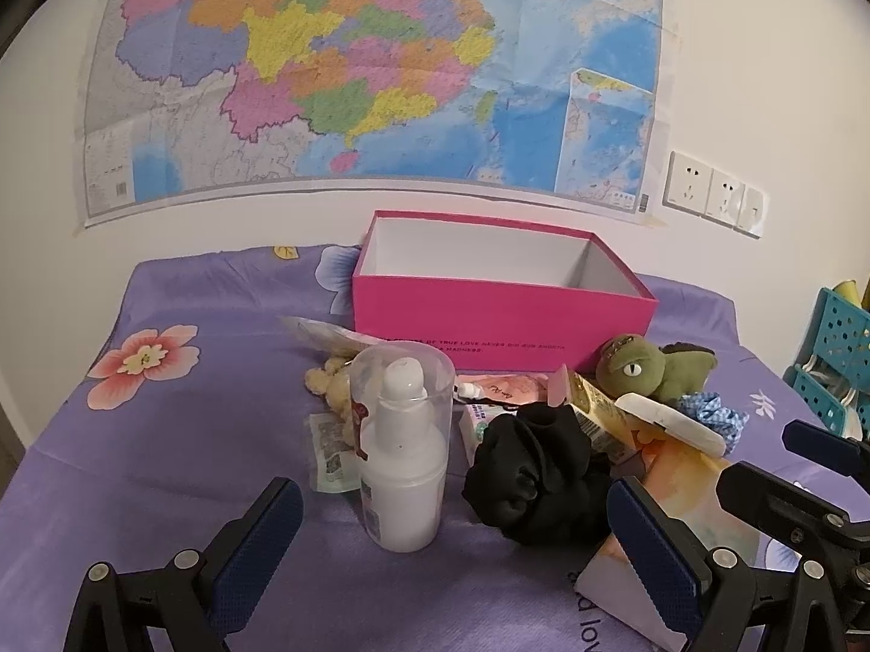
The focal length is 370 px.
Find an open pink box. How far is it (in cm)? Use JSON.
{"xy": [502, 318], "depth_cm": 31.7}
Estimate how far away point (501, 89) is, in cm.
35.7
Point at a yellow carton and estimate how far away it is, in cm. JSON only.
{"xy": [592, 408], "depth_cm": 25.5}
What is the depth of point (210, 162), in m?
0.364
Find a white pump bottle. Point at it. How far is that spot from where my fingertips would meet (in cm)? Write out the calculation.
Where the fingertips would meet: pixel (453, 469), depth ≈ 13.1 cm
White pump bottle: pixel (402, 462), depth ≈ 15.6 cm
Forward = object depth − fingertip depth = 15.6 − 13.1 = 2.5 cm
Right of the fingertips ≈ -2.2 cm
Down from the fingertips ≈ 0.4 cm
Straight-line distance = √(forward² + right² + down²) = √(2.5² + (-2.2)² + 0.4²) = 3.4 cm
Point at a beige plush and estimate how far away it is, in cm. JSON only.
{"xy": [333, 384], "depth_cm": 27.9}
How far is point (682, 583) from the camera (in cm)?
5.9
